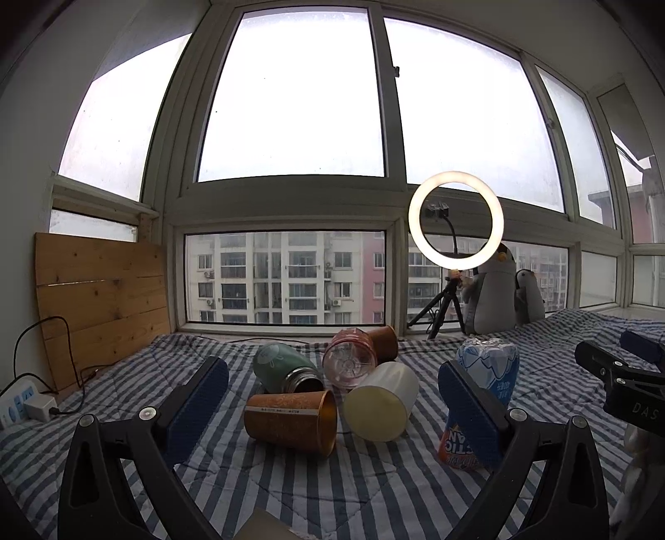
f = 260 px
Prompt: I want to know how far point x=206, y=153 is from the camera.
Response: 0.662 metres

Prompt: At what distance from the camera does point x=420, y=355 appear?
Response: 0.511 metres

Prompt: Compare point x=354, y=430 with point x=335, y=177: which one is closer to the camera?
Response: Point x=354, y=430

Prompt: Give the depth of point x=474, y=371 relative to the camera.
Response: 0.178 metres

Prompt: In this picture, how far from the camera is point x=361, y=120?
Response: 0.679 metres

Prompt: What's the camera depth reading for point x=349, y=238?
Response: 0.739 metres

